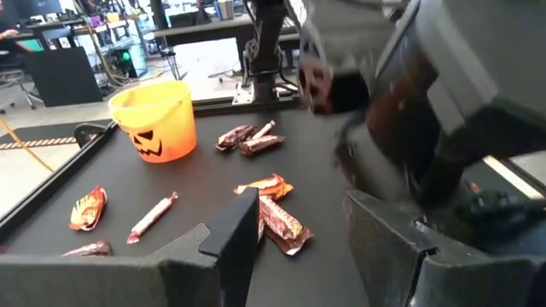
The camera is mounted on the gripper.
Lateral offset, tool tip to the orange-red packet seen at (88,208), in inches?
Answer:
Left by 10.9 inches
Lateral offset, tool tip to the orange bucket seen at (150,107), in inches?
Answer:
Left by 8.4 inches
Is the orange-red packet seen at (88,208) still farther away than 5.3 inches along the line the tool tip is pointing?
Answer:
Yep
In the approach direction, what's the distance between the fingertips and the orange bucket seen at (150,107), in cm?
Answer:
35.0 centimeters
